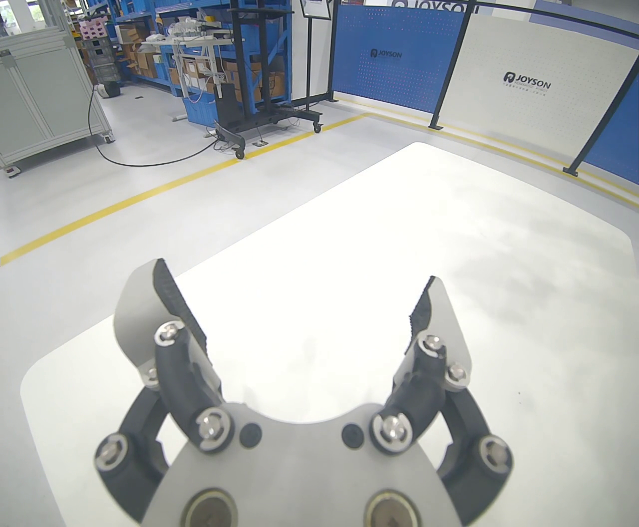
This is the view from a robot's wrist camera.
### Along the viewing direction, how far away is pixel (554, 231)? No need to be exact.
Estimated at 47 centimeters.

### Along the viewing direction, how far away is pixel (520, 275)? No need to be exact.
Estimated at 38 centimeters.

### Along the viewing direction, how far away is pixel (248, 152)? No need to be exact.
Estimated at 209 centimeters.

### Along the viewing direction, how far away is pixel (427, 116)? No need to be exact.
Estimated at 272 centimeters.

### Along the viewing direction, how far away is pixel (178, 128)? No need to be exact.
Estimated at 247 centimeters.

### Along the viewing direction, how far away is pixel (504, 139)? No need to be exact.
Estimated at 234 centimeters.

